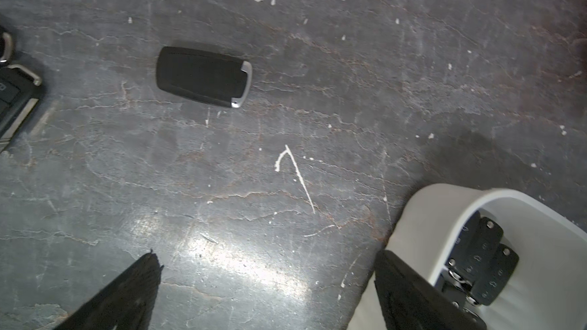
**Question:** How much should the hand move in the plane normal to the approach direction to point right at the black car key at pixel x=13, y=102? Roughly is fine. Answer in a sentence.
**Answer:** The in-plane displacement from the gripper axis to the black car key at pixel x=13, y=102 amounts to 187 mm to the left and 38 mm up.

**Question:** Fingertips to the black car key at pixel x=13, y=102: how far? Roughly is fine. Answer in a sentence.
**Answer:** The straight-line distance between the gripper tips and the black car key at pixel x=13, y=102 is 214 mm.

